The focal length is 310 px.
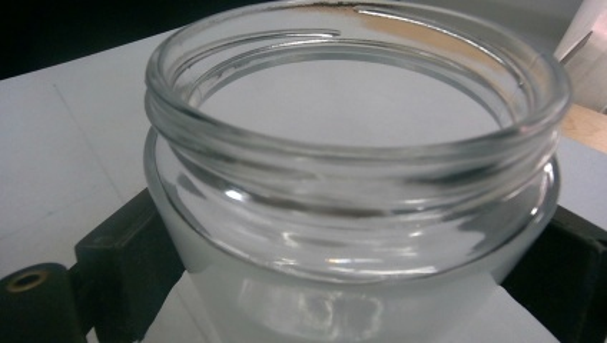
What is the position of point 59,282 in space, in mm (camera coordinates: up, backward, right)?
(-19, -54, -43)

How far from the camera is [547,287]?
71 millimetres

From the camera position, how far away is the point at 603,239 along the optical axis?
62 millimetres

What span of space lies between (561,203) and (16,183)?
403 mm

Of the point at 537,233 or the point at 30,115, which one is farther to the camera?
the point at 30,115

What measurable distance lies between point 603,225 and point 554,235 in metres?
0.194

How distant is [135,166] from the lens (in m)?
0.247

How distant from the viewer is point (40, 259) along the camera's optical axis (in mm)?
190

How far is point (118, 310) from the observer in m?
0.062

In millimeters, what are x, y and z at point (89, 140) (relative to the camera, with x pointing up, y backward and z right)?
(27, -272, -188)

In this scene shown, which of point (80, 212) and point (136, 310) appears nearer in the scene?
point (136, 310)

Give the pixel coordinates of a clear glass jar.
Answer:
(354,177)

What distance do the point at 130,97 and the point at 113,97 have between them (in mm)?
18

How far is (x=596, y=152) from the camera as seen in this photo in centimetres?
25.3

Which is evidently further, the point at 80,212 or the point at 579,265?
the point at 80,212

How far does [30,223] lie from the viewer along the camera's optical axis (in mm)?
211

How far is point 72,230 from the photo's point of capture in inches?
8.06
